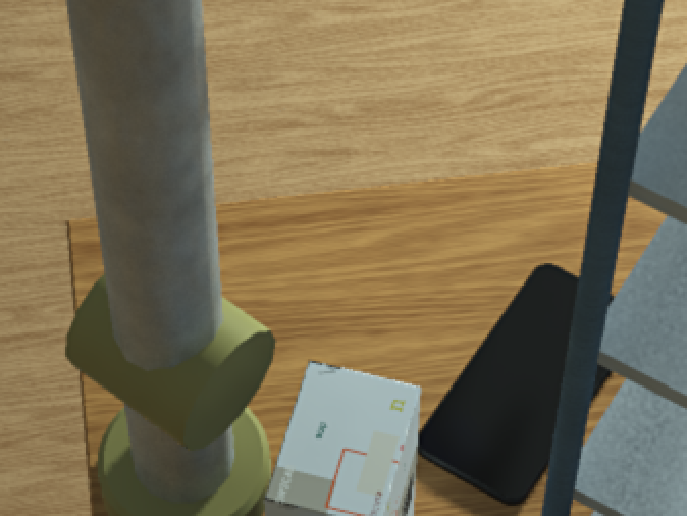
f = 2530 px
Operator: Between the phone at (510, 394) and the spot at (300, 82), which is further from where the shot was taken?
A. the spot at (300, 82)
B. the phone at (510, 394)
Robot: A. the spot at (300, 82)
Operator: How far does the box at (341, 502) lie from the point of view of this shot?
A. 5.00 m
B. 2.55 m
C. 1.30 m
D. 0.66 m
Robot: C. 1.30 m
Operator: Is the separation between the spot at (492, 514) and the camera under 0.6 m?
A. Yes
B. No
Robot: B. No
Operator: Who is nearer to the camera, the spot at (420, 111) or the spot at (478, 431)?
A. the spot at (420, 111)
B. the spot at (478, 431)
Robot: B. the spot at (478, 431)
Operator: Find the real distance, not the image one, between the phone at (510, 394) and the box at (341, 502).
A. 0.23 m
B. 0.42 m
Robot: A. 0.23 m
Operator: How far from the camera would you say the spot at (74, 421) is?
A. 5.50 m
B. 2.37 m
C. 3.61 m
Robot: B. 2.37 m
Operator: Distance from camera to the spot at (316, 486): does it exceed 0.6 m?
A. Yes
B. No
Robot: A. Yes
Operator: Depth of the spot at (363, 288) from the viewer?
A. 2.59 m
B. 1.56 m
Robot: B. 1.56 m
